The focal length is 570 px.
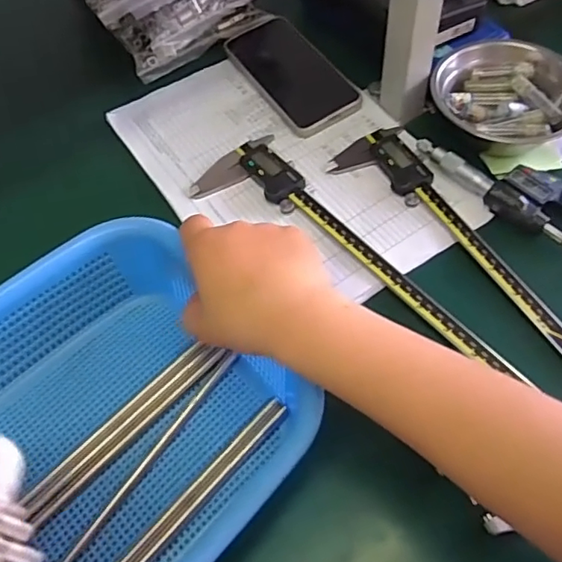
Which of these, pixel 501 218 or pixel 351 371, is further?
pixel 501 218

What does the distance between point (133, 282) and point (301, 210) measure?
0.143 metres

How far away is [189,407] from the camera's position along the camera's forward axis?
39.4cm

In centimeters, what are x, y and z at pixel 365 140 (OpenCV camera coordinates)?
(7.7, -12.7, 49.7)

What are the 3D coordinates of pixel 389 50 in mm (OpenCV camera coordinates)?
(92, -194, 458)

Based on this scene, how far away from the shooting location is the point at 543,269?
0.448 meters

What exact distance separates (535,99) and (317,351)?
12.82 inches

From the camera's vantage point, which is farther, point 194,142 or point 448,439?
point 194,142

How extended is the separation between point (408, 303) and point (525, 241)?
0.391ft

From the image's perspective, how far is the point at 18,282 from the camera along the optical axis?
37.9 centimetres

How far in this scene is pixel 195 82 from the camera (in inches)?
21.95

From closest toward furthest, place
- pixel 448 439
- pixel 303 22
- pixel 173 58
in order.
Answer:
pixel 448 439 < pixel 173 58 < pixel 303 22

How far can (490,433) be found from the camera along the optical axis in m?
0.259

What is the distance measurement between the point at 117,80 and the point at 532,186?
1.316 feet

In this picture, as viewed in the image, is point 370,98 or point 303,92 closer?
point 370,98

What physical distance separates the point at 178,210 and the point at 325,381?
24.2cm

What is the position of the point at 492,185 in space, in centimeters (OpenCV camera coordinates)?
(17.1, -7.8, 44.5)

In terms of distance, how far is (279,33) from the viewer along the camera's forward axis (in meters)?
0.612

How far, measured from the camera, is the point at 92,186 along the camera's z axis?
1.733 ft

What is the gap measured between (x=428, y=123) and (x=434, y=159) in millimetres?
62

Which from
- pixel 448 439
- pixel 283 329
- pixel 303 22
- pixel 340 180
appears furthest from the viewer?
pixel 303 22

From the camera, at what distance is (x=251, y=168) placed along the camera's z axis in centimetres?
48.3

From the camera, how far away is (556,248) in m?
0.433
